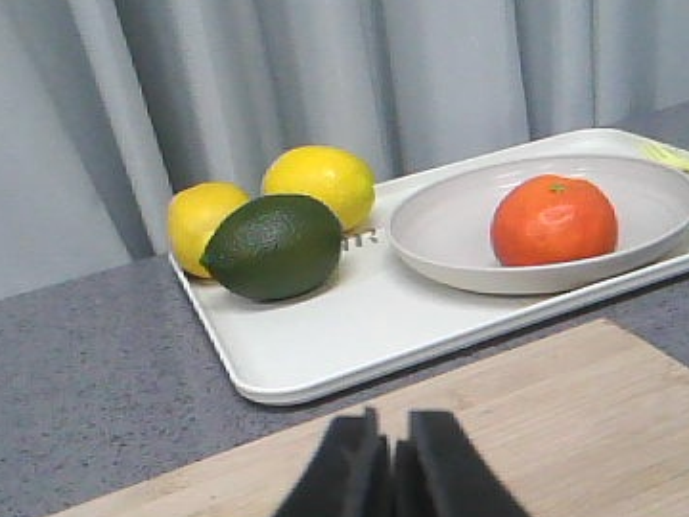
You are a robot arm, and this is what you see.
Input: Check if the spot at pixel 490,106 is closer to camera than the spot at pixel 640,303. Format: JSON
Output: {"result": false}
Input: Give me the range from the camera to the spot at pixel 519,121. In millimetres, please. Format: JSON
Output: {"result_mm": 799}
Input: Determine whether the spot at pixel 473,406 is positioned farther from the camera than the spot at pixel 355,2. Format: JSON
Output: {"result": false}
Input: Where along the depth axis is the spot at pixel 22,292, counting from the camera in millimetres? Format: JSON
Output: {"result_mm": 682}
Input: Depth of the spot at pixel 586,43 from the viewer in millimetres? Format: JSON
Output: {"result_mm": 804}
